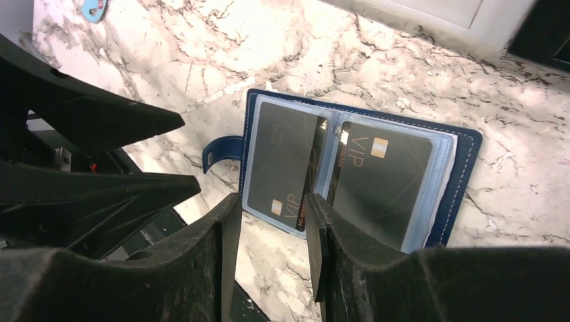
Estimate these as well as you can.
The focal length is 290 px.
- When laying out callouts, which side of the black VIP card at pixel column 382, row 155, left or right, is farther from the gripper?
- right
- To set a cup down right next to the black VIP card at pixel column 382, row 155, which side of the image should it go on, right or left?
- right
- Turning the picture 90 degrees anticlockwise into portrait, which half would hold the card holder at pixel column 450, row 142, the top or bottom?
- top
